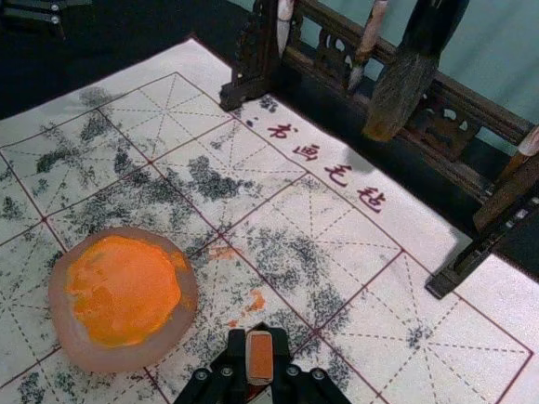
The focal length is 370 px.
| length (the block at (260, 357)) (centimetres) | 2.0 |
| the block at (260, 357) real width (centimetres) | 1.1 |
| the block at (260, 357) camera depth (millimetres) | 142 |
